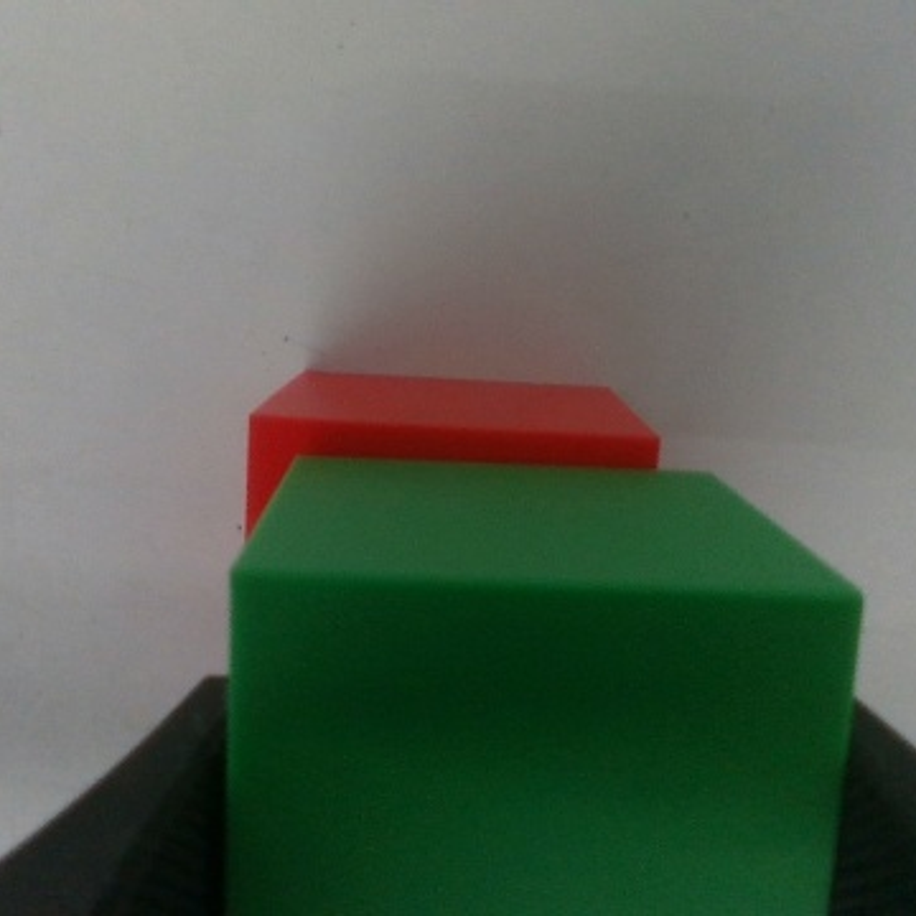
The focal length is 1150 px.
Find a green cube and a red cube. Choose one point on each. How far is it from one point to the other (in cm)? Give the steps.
Green cube: at (540, 685), depth ≈ 10.1 cm
Red cube: at (451, 423), depth ≈ 16.0 cm
Difference across the image ≈ 2.6 cm
Depth difference = 16.0 − 10.1 = 5.9 cm
Distance = √(difference across the image² + depth difference²) = √(2.6² + 5.9²) = 6.4 cm
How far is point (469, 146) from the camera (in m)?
0.178
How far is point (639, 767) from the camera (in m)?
0.102
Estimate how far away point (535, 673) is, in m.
0.101
